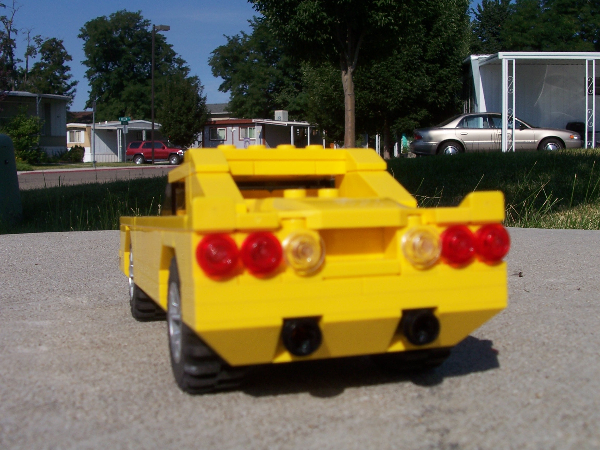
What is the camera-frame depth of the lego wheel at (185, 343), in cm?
15.6
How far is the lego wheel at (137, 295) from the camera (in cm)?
24.9
